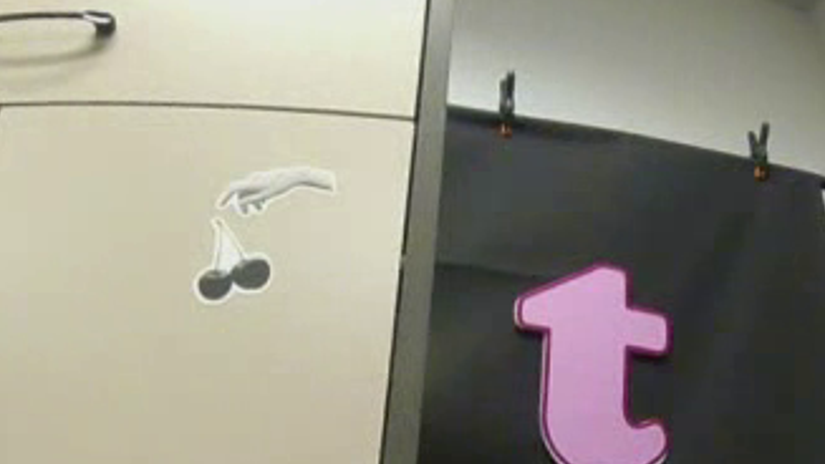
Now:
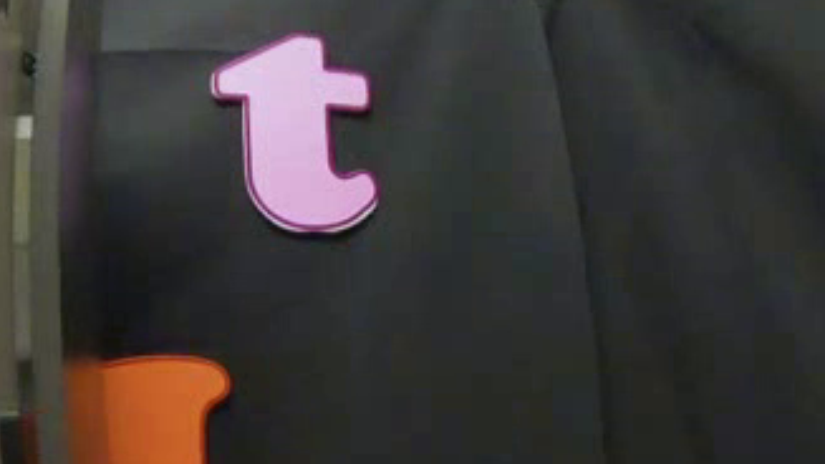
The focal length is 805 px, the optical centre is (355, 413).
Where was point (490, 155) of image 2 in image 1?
[781, 409]
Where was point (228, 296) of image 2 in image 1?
out of view
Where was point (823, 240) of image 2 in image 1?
out of view
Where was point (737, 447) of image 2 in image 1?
out of view
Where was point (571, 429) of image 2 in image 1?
out of view
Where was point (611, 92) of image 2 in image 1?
out of view
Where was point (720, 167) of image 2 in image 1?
out of view
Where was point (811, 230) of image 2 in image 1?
out of view
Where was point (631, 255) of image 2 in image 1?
out of view
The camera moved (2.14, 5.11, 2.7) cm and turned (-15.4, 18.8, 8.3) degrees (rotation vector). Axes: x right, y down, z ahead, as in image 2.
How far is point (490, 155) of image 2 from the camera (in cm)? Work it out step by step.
In image 1: (781, 409)
Lens distortion: too large to triangulate
Depth by eye ≈ 96.3 cm
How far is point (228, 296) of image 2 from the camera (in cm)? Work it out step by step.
In image 1: out of view, so can't triangulate
Depth by eye ≈ 84.2 cm
